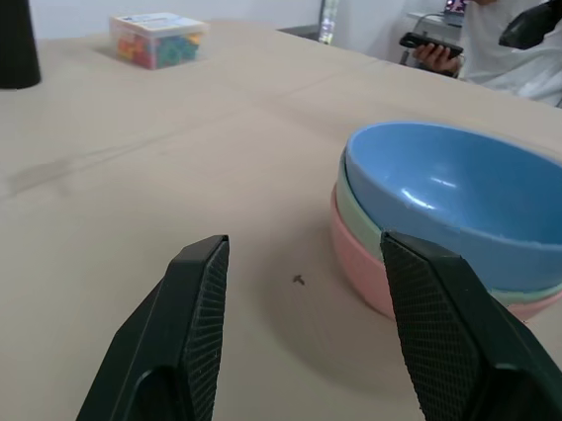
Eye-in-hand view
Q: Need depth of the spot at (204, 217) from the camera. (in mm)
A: 291 mm
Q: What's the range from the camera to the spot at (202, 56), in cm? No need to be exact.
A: 64 cm
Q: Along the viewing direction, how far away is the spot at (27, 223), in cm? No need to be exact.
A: 27 cm
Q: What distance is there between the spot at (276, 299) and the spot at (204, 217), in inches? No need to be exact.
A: 4 in
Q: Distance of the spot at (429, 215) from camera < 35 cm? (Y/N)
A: Y
